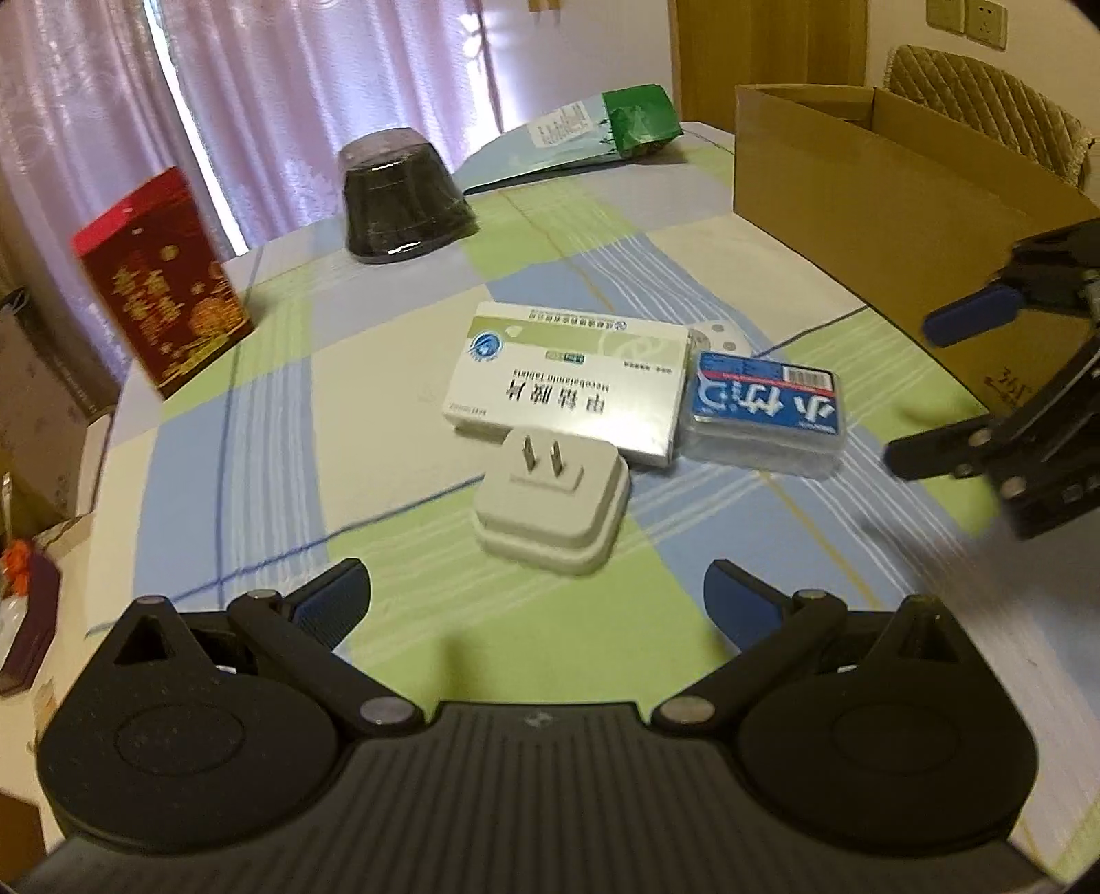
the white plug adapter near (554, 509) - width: 0.064 metres.
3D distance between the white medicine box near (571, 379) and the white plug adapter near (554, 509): 0.073 metres.
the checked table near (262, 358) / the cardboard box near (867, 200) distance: 0.463 metres.
